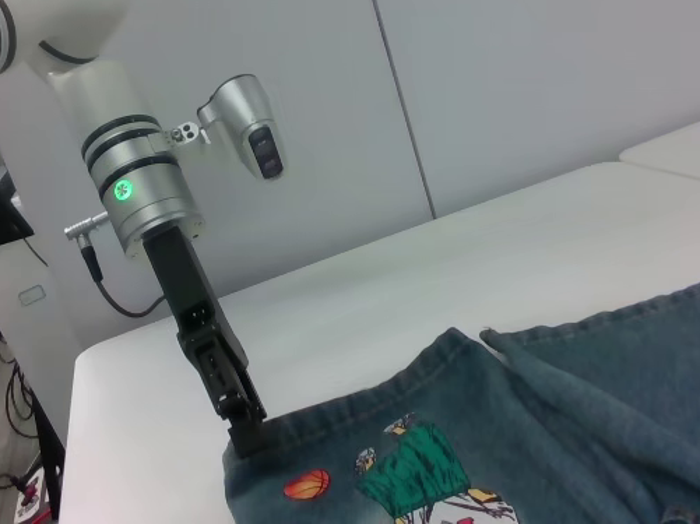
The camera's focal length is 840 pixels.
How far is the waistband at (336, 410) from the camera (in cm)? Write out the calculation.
Real size ≈ 16.6 cm
Edges: (226, 465), (474, 342)
Size in the image = sqrt((474 - 226)^2 + (465 - 342)^2) = 277 px
Distance from the camera = focal length * real size / size in the image = 840 * 16.6 / 277 = 50.3 cm
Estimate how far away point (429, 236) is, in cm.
82.5
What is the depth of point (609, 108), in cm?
88.6
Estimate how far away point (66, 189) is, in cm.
80.9
